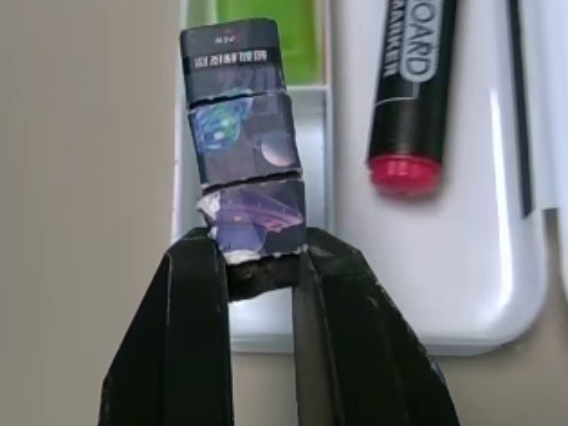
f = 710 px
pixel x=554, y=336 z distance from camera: 16.9 cm.
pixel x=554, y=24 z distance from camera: 17.4 cm.
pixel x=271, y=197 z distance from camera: 11.7 cm.
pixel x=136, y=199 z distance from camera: 18.2 cm.
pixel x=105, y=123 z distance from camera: 18.7 cm.
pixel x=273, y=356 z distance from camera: 17.2 cm.
